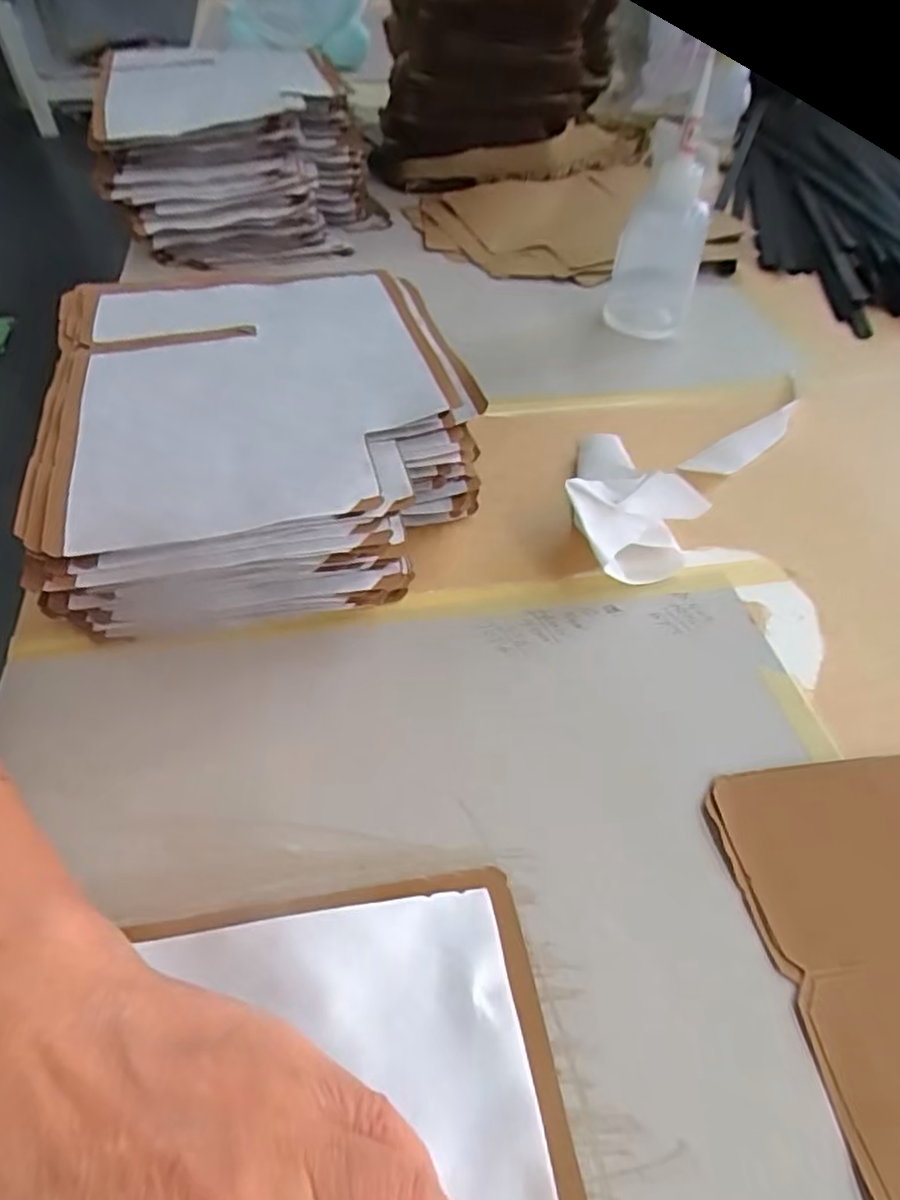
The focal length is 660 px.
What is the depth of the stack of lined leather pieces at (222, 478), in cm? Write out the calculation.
Endpoints: (22, 481), (480, 481)
Actual span ≈ 26.5 cm
Apparent span = 480 − 22 = 458 px
Depth = focal length × actual span / apparent span = 660 × 26.5 / 458 = 38.2 cm
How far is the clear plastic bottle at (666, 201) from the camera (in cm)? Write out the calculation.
Endpoints: (710, 49), (637, 339)
Actual span ≈ 22.4 cm
Apparent span = √((710 − 637)² + (339 − 49)²) = 299 px
Depth = focal length × actual span / apparent span = 660 × 22.4 / 299 = 49.4 cm
